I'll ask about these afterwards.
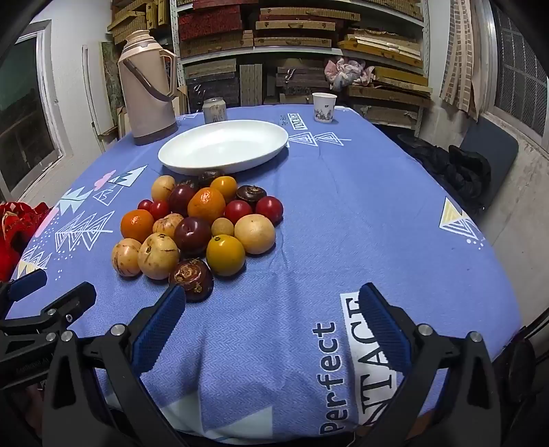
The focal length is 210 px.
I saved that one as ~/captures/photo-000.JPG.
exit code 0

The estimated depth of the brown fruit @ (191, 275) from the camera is 6.9 in.
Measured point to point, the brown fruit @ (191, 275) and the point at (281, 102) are 58.8 in apart.
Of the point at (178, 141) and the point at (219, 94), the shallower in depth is the point at (178, 141).
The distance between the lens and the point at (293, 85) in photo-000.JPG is 48.8 in.
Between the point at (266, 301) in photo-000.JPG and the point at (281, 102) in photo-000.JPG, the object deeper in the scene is the point at (281, 102) in photo-000.JPG.
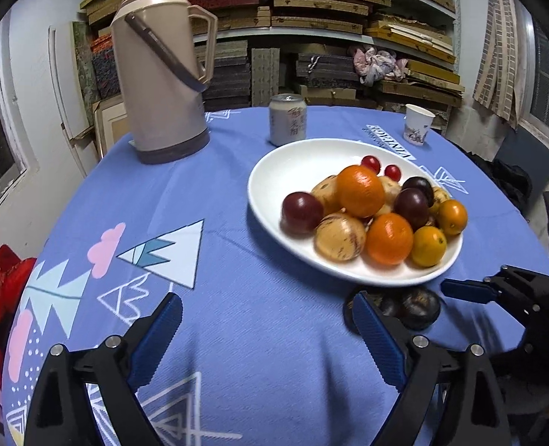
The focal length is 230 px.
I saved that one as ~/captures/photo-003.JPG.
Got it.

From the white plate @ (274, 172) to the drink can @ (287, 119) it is 5.0 in.
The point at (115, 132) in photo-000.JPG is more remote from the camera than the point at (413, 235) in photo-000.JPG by 41.4 in.
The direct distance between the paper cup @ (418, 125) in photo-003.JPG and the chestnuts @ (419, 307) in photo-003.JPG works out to 16.9 in.
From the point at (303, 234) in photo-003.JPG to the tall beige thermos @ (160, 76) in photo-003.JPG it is 12.8 in.
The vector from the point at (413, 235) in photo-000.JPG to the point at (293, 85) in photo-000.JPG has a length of 56.3 in.
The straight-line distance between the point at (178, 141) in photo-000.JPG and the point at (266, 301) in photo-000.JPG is 15.9 in.
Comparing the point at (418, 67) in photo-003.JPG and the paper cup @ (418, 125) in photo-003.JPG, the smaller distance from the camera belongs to the paper cup @ (418, 125) in photo-003.JPG.
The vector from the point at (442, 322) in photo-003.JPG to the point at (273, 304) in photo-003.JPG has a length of 6.3 in.
